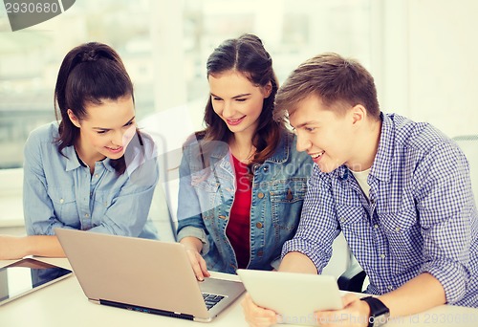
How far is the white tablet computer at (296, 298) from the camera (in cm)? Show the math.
Edges: (244, 286), (343, 294)
Physical size ≈ 18.4 cm
Size in the image = √((343 − 244)² + (294 − 286)²) = 99 px
Focal length ≈ 570 px
Depth = focal length × physical size / size in the image = 570 × 18.4 / 99 = 105.9 cm
